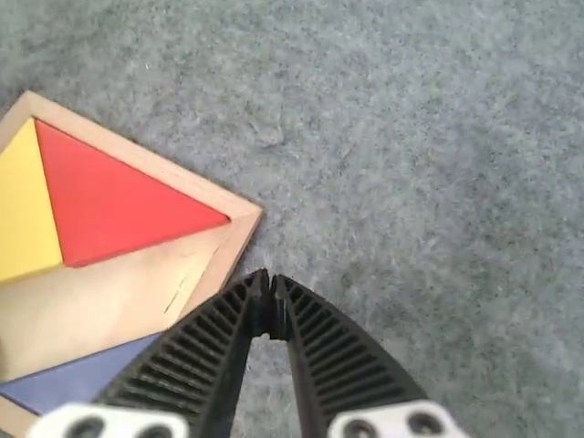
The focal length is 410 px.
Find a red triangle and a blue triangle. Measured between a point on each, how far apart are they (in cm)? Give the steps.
Red triangle: pixel (112, 210), depth: about 17.6 cm
Blue triangle: pixel (78, 380), depth: about 16.1 cm
Offset in the image plane: about 6.7 cm
Depth offset = 17.6 - 16.1 = 1.5 cm
Straight-line distance = sqrt(offset in the image plane^2 + depth offset^2) = sqrt(6.7^2 + 1.5^2) = 6.9 cm
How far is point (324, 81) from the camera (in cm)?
21.0
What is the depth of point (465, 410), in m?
0.176
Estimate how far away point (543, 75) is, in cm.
22.2
